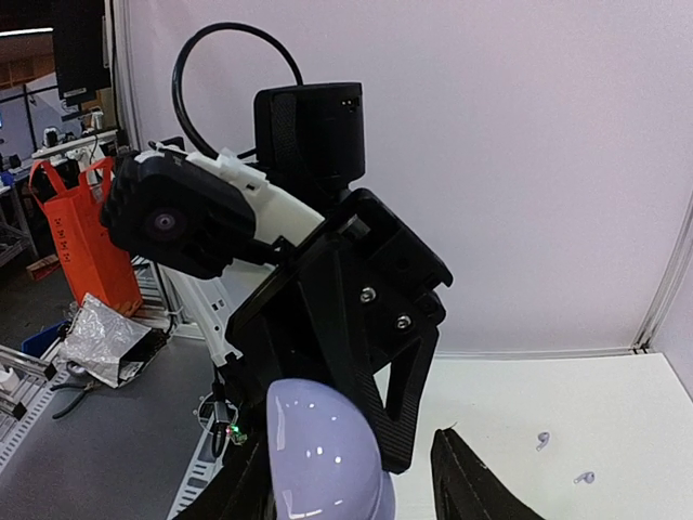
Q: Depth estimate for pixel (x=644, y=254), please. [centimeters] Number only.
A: 54.9
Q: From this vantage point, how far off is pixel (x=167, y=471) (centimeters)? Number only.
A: 42.3
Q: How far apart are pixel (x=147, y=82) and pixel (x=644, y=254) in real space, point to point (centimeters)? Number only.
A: 94.2
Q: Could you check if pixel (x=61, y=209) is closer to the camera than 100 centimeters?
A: yes
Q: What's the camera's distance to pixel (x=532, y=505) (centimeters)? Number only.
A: 36.9
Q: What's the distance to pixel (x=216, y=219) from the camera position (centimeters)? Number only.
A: 12.2
